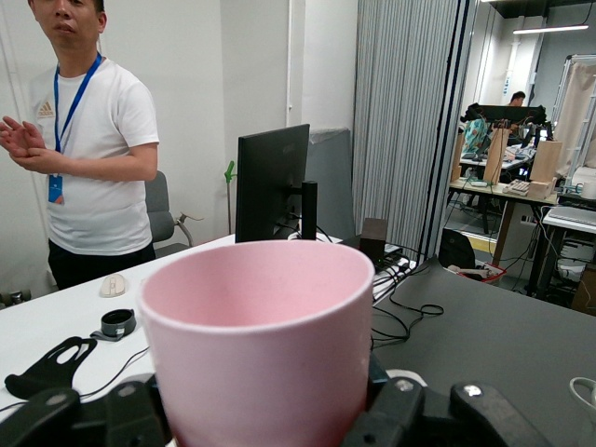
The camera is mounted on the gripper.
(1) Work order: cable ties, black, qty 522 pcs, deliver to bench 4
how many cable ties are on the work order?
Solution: 522 pcs
(2) how far away is the surface at column 384, row 350 from the camera in this shot
Solution: 81.8 cm
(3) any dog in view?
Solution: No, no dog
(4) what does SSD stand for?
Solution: Solid-state drive
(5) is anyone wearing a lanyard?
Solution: Yes, a blue one
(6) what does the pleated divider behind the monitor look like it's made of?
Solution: Fabric, like a curtain
